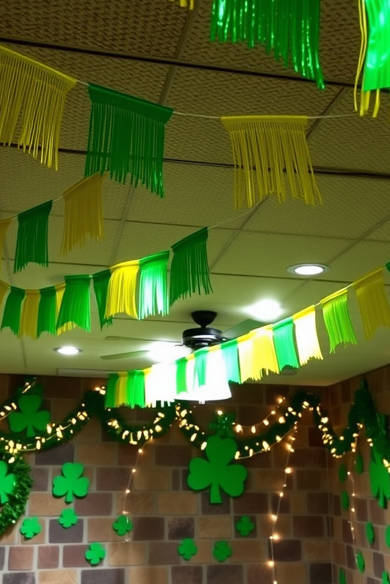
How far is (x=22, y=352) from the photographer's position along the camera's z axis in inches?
148

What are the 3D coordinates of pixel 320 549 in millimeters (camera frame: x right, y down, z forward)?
(856, 1758, 4583)

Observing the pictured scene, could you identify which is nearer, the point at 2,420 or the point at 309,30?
the point at 309,30

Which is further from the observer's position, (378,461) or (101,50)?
(378,461)

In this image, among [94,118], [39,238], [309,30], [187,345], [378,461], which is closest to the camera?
[309,30]

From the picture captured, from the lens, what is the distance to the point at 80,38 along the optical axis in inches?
44.6

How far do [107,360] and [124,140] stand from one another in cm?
303

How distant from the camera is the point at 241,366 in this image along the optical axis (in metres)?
2.24

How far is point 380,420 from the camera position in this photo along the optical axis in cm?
392

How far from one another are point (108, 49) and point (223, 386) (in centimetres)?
143

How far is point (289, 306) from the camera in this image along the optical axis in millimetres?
2752

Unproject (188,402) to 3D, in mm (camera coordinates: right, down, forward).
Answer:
(-41, 752, 4627)

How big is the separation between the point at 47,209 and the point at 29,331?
1.99 feet

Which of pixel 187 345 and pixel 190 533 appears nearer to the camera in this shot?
pixel 187 345

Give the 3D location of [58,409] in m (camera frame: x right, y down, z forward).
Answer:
(-0.90, 0.78, 4.55)

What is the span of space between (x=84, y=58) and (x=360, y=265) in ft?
4.37

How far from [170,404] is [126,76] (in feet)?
11.5

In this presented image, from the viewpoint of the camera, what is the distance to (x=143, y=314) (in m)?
1.78

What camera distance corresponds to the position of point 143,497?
4484mm

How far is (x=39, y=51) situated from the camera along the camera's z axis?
1.18 metres

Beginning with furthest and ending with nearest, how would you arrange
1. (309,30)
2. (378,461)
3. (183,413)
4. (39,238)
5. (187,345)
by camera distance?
(183,413) → (378,461) → (187,345) → (39,238) → (309,30)

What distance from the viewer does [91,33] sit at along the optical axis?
112cm

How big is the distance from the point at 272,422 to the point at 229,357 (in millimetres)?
2565
